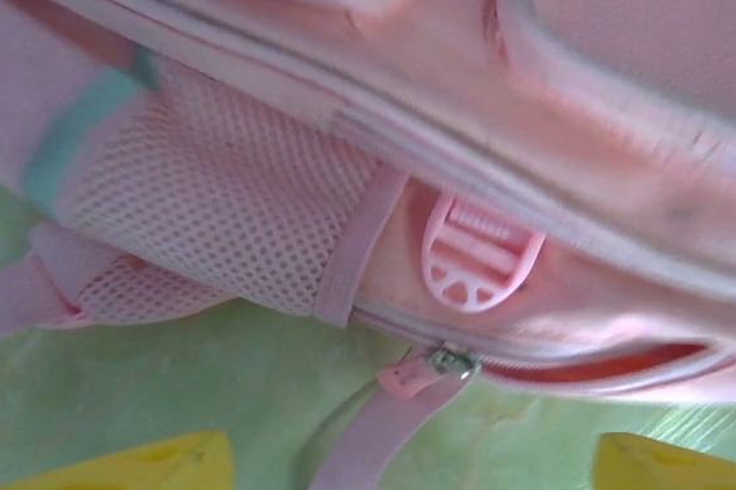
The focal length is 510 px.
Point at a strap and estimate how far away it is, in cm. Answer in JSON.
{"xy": [28, 300], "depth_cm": 16.8}
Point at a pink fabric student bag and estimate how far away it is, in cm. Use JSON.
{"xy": [535, 167], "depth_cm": 13.0}
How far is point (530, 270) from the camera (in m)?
0.146
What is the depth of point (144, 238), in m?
0.136
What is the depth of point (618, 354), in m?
0.154
